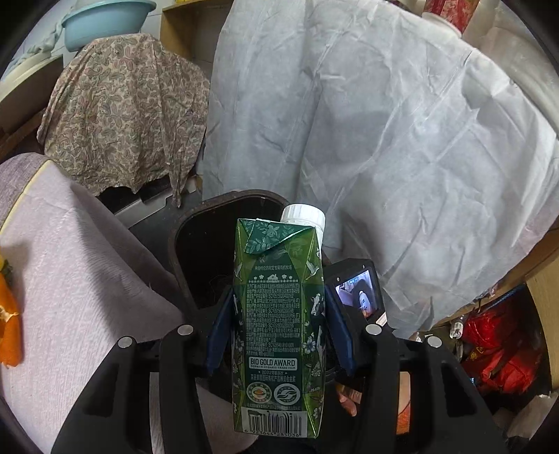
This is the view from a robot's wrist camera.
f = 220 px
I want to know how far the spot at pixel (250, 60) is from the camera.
12.5 inches
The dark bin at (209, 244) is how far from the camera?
15.8 inches
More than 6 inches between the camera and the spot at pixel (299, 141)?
yes
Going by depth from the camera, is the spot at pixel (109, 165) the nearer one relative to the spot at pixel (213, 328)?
no
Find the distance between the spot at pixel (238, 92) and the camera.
14.5 inches
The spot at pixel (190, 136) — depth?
27.4 inches
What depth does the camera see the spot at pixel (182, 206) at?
36.4 inches
